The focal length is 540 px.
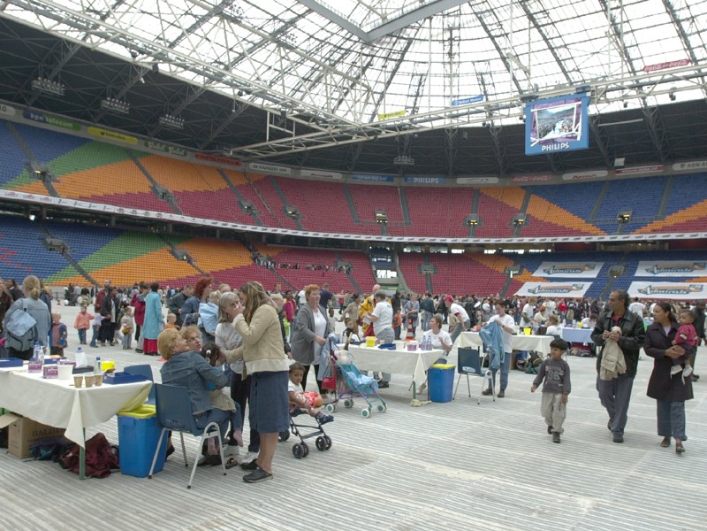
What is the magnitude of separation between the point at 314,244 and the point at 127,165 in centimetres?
1639

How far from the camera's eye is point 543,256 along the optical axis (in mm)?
44848

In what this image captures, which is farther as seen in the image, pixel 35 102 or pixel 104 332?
pixel 35 102

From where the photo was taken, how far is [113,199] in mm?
34370

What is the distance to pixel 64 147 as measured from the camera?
34576 millimetres

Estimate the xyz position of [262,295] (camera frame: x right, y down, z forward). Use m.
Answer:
(-0.87, 0.28, 5.12)

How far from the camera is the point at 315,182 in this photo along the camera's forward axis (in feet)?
157

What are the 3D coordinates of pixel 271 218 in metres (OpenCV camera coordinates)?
(-6.52, -3.78, 43.08)

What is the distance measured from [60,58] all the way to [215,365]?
28.3 m

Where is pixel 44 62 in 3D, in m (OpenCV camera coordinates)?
(-16.03, -10.53, 28.16)

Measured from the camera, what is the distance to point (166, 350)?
514cm

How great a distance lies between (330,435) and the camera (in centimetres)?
679

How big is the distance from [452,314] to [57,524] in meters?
8.41

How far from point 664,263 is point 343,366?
39.2m

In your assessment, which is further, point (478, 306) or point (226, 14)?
point (478, 306)

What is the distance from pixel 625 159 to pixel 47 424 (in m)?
45.4

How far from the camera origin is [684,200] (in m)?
39.6

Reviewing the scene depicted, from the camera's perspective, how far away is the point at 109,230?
118ft

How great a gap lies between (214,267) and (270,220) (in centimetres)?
679

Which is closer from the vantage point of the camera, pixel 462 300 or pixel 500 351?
pixel 500 351

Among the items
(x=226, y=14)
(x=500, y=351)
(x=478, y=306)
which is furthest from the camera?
(x=478, y=306)

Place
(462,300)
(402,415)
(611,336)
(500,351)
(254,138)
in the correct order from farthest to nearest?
1. (254,138)
2. (462,300)
3. (500,351)
4. (402,415)
5. (611,336)

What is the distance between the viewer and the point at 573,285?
3968cm
